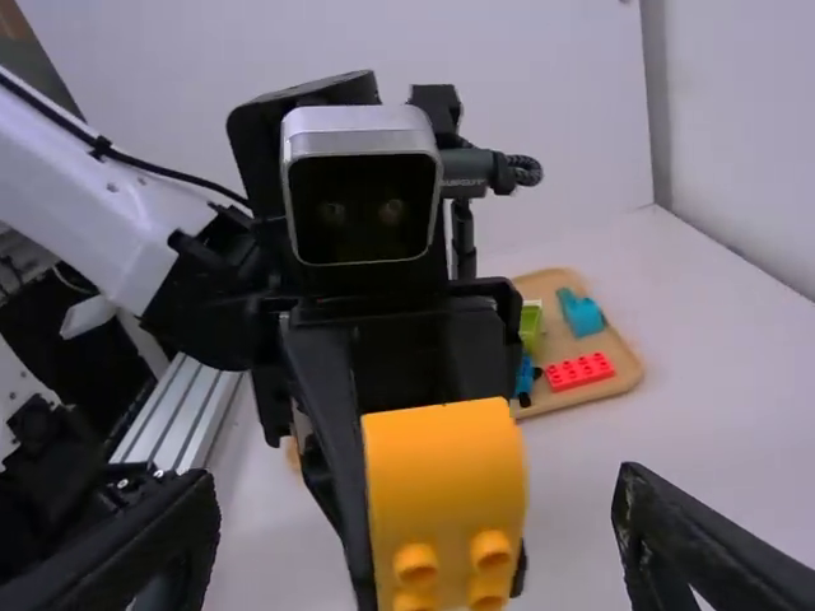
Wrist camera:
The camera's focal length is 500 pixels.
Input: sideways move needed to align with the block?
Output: 0.007 metres to the right
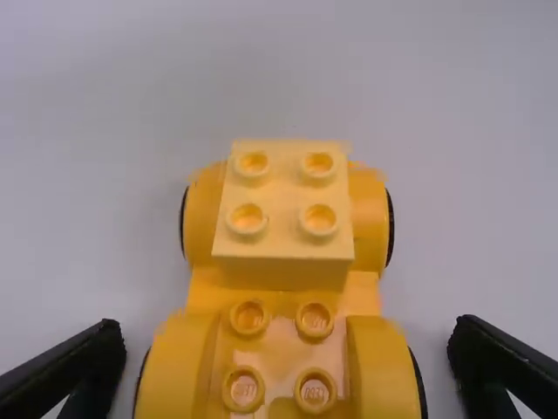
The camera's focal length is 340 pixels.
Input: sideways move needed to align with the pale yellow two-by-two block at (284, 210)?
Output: 0.001 metres to the left
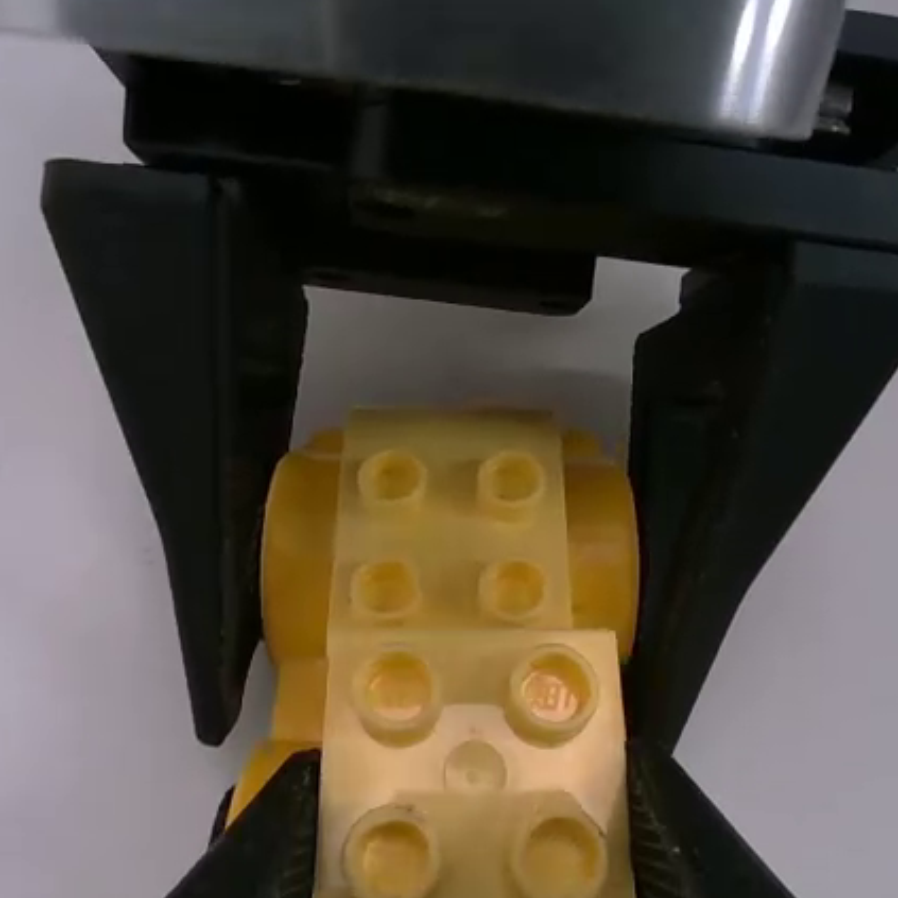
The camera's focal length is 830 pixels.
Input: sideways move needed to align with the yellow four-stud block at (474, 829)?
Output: 0.001 metres to the left
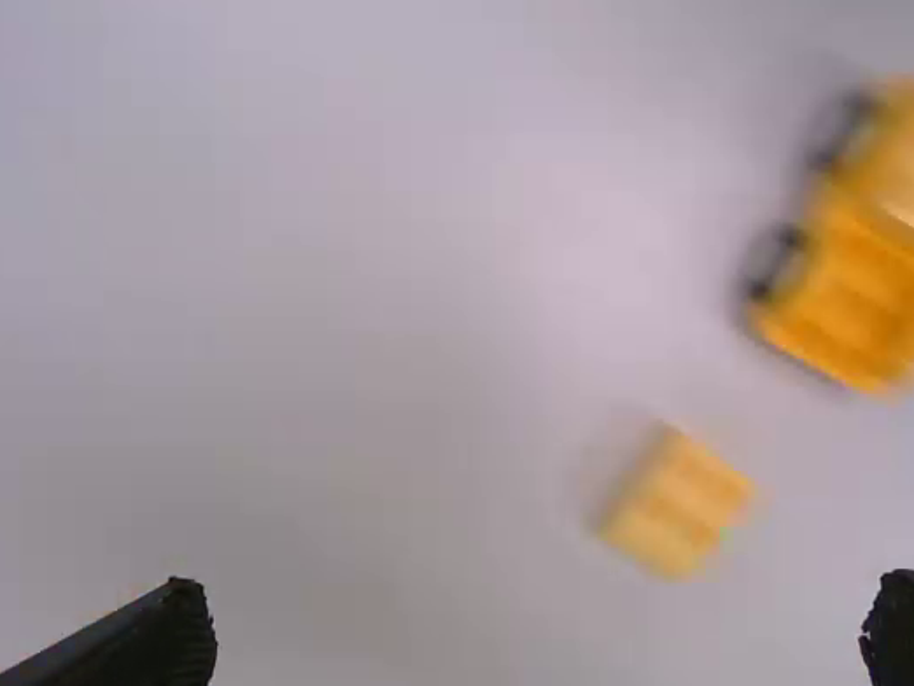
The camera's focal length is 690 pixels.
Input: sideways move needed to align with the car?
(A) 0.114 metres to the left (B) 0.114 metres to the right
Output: B
